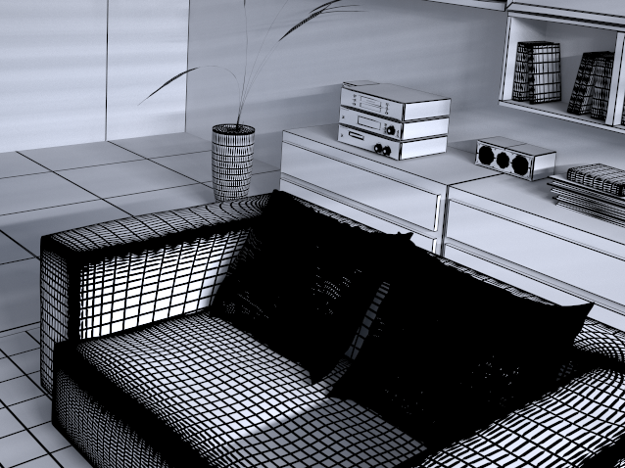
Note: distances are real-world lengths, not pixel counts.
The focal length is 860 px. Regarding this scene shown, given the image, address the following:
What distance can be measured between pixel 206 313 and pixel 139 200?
2090 mm

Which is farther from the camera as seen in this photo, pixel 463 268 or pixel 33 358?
pixel 33 358

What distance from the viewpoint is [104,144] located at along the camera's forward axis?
18.9 ft

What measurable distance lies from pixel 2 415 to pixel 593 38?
8.64ft

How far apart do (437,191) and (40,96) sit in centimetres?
292

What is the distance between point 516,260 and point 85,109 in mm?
3342

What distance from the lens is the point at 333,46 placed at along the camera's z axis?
484 centimetres

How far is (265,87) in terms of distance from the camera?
5.39m

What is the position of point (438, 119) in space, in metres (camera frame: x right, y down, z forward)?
(0.60, -0.54, 4.04)

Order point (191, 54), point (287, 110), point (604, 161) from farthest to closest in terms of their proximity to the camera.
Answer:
point (191, 54), point (287, 110), point (604, 161)

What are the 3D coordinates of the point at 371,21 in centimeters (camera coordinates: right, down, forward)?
(32, -115, 457)

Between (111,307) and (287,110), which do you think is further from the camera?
(287,110)

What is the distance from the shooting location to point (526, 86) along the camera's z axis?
3.66 meters

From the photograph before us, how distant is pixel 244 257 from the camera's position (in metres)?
2.60

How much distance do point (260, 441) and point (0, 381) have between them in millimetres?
1172

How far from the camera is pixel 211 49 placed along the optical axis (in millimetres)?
5793

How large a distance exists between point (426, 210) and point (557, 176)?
0.59m

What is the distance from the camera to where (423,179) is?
3.73 m

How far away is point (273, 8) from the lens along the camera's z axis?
5.20m

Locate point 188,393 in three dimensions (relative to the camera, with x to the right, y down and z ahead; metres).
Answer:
(-0.30, 0.39, 2.25)

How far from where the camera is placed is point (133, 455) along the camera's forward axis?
2.15 m

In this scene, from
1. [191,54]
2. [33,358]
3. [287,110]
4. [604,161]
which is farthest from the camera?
[191,54]

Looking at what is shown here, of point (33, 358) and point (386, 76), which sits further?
point (386, 76)
